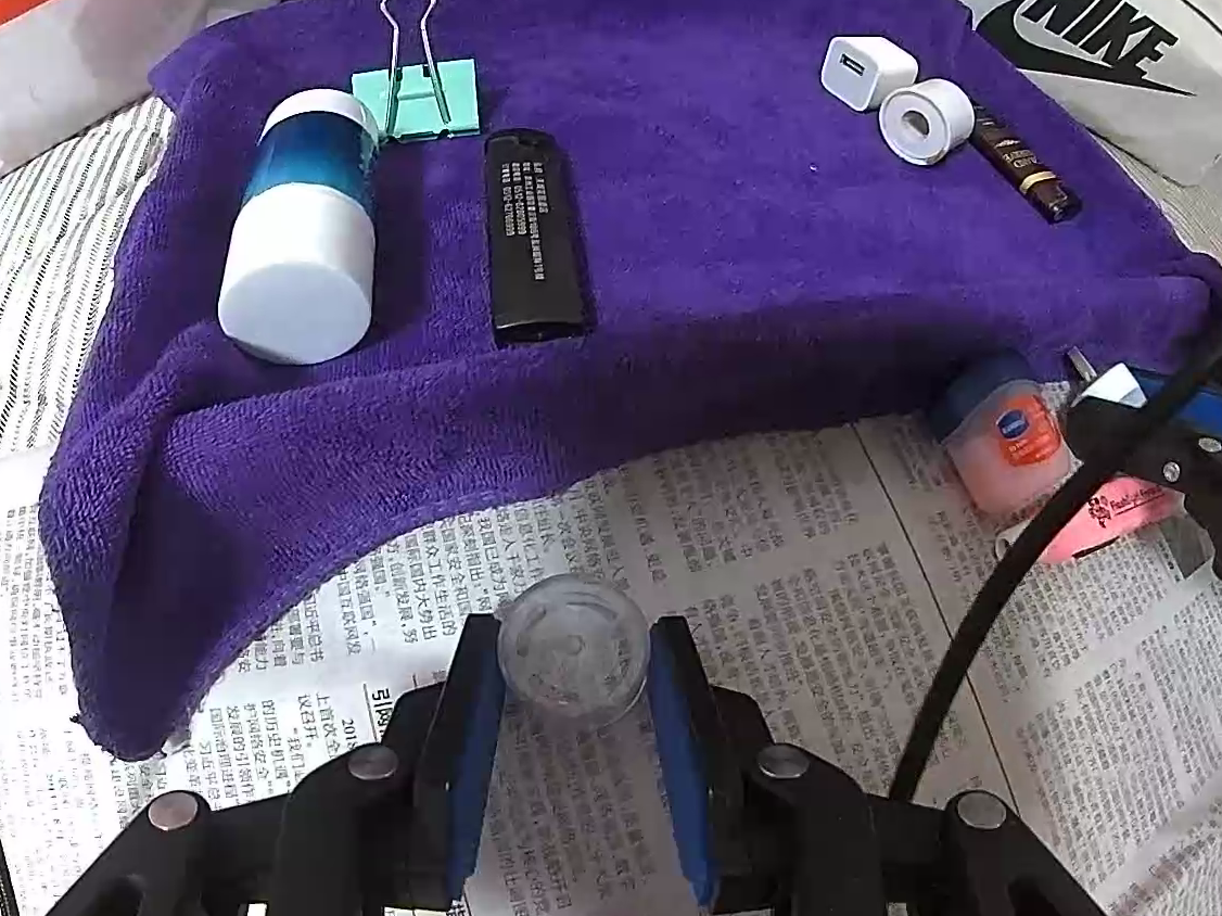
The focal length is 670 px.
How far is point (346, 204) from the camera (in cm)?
13.8
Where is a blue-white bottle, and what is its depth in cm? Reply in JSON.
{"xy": [304, 234], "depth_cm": 12.8}
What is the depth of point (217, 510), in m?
0.11
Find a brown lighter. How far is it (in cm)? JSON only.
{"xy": [1026, 164], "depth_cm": 20.3}
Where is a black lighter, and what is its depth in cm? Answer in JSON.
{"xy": [534, 234], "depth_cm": 15.9}
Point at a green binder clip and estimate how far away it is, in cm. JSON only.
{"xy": [412, 88], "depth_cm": 18.8}
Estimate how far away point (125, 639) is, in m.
0.09
